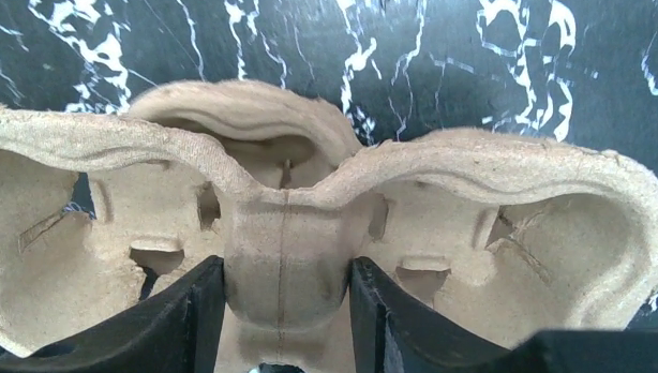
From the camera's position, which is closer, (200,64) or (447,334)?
(447,334)

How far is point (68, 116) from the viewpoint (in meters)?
0.117

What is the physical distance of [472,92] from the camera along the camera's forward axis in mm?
288

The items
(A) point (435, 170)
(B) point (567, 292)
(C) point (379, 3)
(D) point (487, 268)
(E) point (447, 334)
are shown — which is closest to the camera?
(E) point (447, 334)

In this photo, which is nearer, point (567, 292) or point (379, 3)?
point (567, 292)

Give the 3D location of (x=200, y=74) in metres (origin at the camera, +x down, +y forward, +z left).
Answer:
(-0.072, 0.300, 0.083)

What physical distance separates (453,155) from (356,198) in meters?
0.032

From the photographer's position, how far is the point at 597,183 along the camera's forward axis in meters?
0.130

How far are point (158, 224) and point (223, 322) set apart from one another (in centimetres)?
4.6

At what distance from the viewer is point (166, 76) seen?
30.3 centimetres

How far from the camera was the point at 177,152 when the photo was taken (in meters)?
0.120

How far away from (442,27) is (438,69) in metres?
0.024

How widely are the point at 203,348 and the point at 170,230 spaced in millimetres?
71

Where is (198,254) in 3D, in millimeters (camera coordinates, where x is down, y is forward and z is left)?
(26, 175, 50)

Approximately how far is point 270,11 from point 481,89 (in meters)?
0.136

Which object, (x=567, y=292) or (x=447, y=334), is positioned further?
(x=567, y=292)

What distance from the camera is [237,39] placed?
292mm

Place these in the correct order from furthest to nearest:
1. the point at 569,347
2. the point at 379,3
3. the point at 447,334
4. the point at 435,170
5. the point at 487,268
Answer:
1. the point at 379,3
2. the point at 487,268
3. the point at 435,170
4. the point at 447,334
5. the point at 569,347

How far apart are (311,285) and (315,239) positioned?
0.016m

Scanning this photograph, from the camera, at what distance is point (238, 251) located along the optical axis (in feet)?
0.445

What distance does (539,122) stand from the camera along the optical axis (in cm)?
28.9

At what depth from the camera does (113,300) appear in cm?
16.9

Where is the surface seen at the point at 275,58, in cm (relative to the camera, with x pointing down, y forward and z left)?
(-7.9, 29.3, 3.3)
